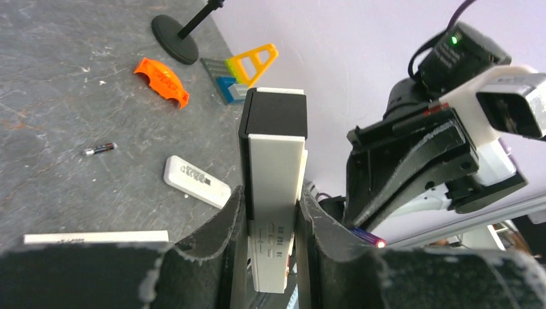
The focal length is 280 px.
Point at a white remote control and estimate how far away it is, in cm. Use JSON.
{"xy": [185, 177], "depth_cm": 41.7}
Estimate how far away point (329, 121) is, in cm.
84.7
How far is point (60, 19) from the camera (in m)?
0.381
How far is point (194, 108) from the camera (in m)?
0.554
